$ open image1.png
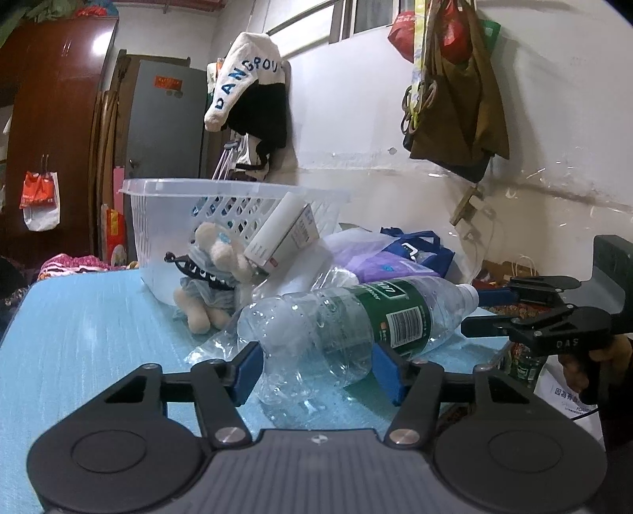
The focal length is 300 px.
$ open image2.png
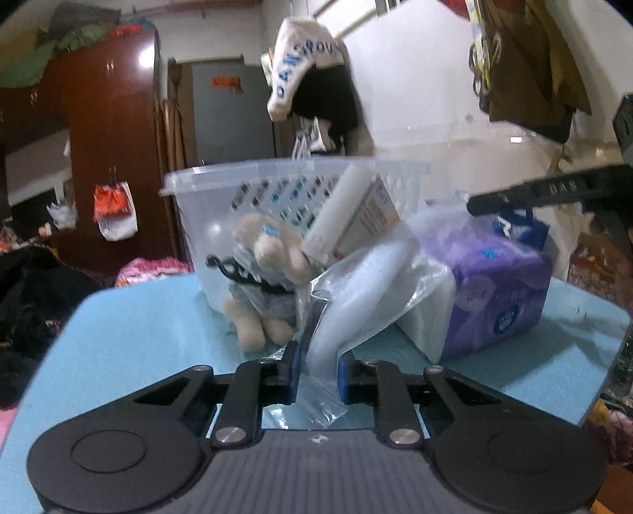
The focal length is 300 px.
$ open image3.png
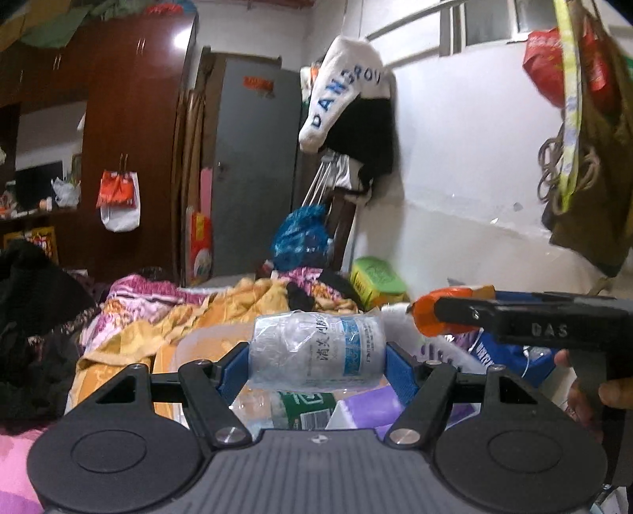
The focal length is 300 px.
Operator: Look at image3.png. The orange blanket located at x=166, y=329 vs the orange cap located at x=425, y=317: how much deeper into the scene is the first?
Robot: 693 millimetres
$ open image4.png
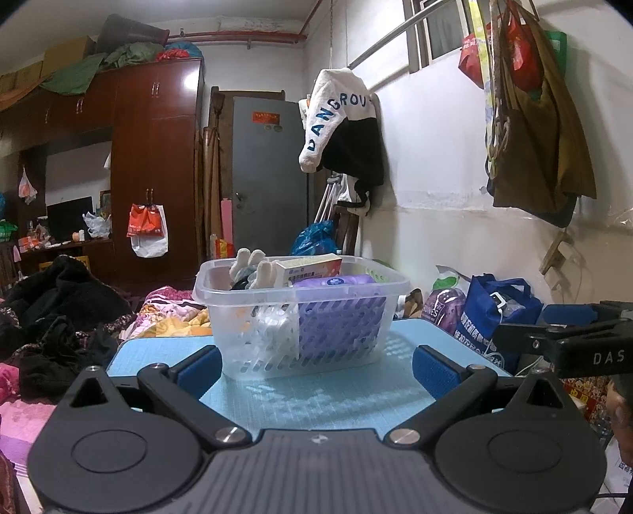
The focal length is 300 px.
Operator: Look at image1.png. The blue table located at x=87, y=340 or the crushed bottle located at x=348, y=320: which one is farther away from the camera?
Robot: the blue table
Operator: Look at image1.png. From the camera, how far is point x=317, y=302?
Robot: 153 millimetres
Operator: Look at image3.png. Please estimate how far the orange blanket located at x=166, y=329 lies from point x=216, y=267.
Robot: 1699 millimetres
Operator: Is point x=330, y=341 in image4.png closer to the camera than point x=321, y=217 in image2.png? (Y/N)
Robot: N
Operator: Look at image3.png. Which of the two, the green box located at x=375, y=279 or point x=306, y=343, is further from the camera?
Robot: the green box located at x=375, y=279
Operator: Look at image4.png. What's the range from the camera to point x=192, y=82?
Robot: 1907 millimetres
